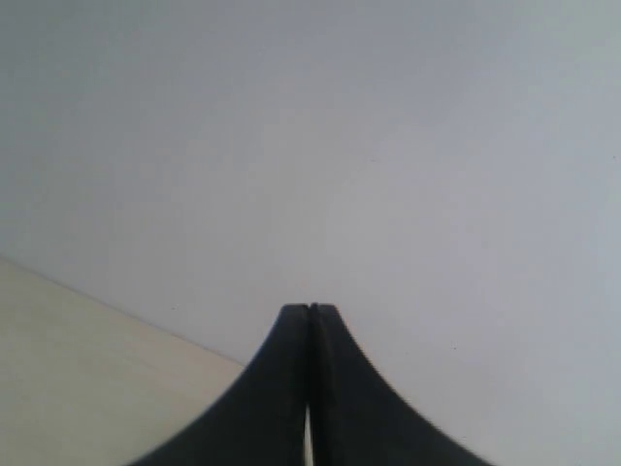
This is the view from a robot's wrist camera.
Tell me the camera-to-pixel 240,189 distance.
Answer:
65.2 centimetres
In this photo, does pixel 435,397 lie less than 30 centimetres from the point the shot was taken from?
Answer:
no
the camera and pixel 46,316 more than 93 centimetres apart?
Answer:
no
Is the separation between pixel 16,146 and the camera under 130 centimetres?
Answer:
yes
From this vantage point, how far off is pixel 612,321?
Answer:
72.5 centimetres
